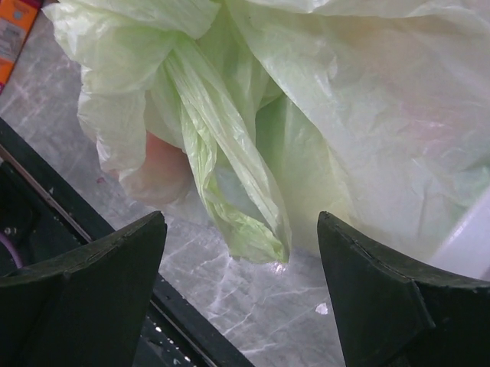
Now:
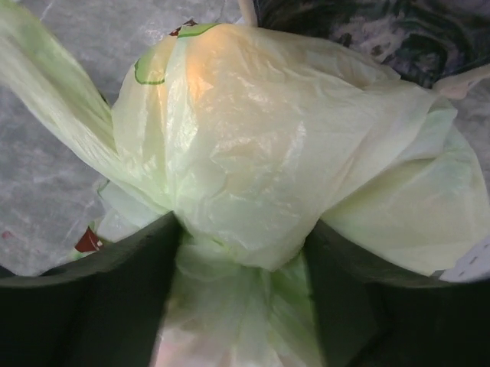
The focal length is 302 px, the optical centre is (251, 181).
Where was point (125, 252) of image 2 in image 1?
on the gripper
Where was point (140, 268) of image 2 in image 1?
on the gripper
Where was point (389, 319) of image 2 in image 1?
on the gripper
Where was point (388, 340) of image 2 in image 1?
on the gripper
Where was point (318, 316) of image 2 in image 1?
on the gripper
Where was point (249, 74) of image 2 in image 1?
out of view
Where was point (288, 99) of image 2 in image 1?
out of view
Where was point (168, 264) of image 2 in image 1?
on the gripper
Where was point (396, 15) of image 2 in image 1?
out of view
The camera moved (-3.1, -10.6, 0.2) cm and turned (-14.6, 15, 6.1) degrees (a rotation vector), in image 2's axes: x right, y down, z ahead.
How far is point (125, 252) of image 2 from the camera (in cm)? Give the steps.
Match in image 1: it moves with the camera, so can't triangulate
Estimated depth: about 9.2 cm
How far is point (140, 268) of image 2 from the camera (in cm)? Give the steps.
Match in image 1: it moves with the camera, so can't triangulate
Estimated depth: about 9.7 cm
